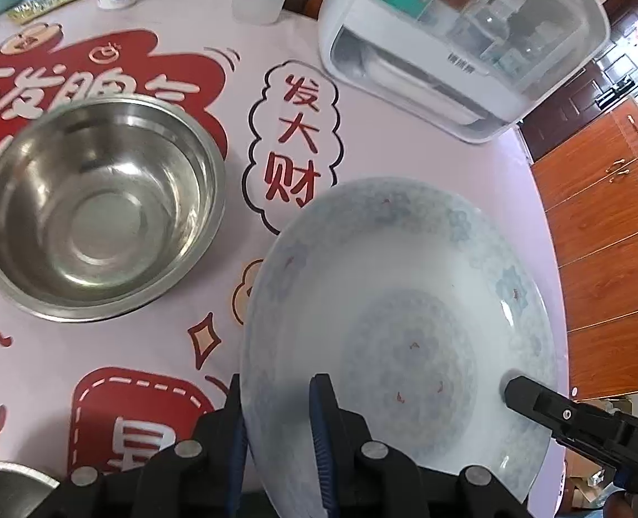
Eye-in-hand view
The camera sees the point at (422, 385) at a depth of 15.3 centimeters.
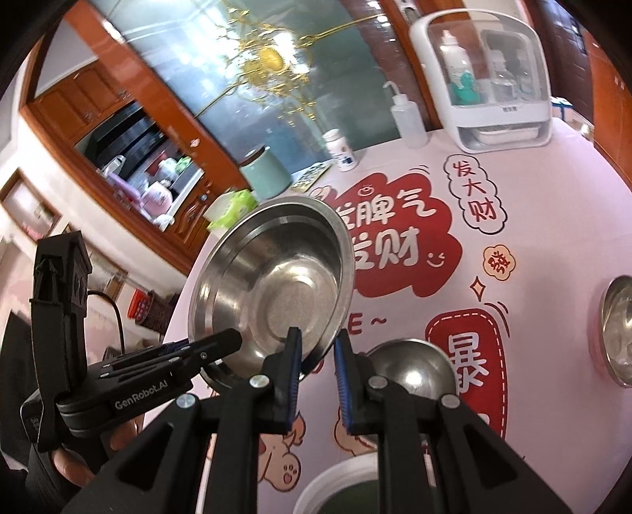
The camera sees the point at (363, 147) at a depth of 60.0 centimeters.
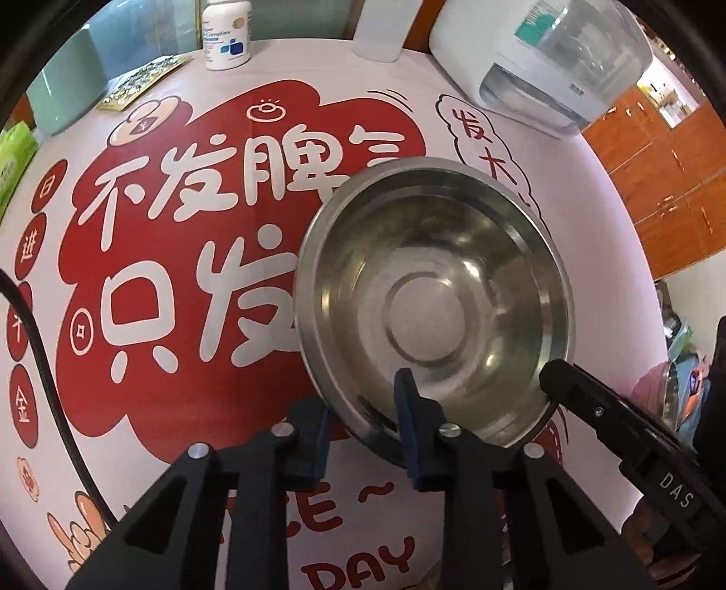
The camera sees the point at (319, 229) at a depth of 10.8 centimeters.
